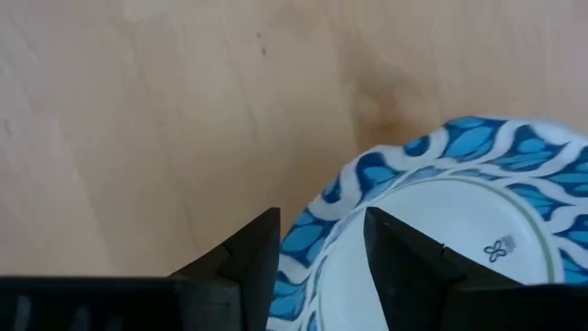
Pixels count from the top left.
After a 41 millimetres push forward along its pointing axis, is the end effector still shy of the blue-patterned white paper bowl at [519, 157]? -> No
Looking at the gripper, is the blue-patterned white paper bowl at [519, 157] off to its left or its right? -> Right
